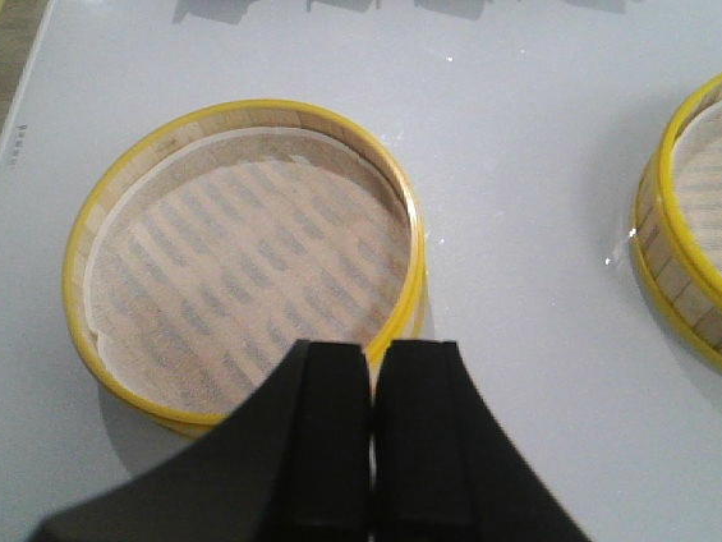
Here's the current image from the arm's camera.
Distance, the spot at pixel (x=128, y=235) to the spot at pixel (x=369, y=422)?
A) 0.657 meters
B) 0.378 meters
B
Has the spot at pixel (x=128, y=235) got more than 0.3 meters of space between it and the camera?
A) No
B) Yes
B
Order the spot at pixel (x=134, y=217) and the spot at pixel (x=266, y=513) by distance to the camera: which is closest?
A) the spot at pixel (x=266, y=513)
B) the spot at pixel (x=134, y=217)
A
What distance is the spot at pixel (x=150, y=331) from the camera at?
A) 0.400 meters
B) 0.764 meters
A
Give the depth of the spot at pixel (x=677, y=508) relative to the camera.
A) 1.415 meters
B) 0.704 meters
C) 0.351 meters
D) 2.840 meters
C
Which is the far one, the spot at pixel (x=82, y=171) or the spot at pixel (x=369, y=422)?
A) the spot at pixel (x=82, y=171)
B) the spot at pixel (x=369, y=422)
A
